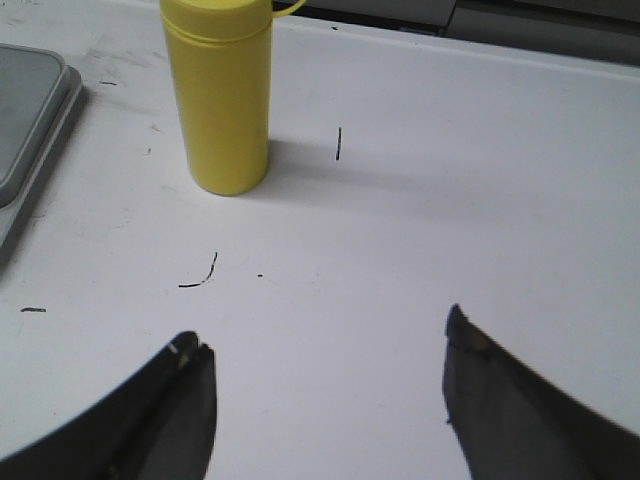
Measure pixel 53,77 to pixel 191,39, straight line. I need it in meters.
0.177 meters
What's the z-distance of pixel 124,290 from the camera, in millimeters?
338 millimeters
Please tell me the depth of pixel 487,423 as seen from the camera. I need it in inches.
3.5 inches
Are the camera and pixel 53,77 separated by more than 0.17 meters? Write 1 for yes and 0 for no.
1
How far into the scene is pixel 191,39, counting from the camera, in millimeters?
268 millimeters
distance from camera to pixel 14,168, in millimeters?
337 millimeters
